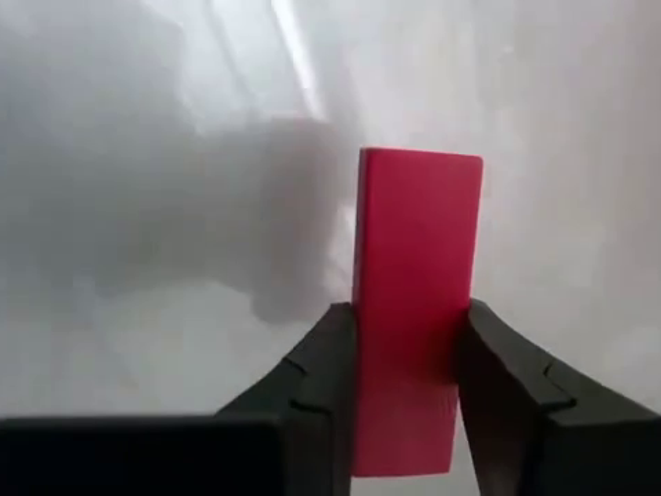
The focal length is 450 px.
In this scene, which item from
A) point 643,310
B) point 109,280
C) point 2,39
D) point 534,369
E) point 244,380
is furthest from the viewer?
point 643,310

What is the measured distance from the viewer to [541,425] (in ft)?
0.193

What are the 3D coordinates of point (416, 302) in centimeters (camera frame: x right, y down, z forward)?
(1.9, 1.2, 9.7)

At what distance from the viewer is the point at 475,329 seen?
0.276 ft

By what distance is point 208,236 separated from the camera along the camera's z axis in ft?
0.394

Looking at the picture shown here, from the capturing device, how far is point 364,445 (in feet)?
0.330

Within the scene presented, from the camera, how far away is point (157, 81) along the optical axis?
0.342 feet

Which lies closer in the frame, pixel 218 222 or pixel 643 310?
pixel 218 222

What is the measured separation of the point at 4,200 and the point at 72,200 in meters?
0.012

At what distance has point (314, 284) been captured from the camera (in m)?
0.138

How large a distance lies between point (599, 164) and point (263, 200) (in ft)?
0.461

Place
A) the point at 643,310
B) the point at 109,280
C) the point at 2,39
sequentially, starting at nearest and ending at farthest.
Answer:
the point at 2,39, the point at 109,280, the point at 643,310

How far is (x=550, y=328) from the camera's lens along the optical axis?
0.195 m

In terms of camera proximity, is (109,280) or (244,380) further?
(244,380)

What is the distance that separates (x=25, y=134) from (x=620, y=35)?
0.191 m

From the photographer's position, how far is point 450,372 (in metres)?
0.100

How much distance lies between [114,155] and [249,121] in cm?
3.2

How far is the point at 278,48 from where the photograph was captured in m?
0.113

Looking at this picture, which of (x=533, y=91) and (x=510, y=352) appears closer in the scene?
(x=510, y=352)

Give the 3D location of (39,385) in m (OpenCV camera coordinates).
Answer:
(-0.072, 0.034, 0.114)

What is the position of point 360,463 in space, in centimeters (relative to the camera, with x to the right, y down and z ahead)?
(0.7, 4.9, 10.1)

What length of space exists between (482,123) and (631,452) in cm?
12.2
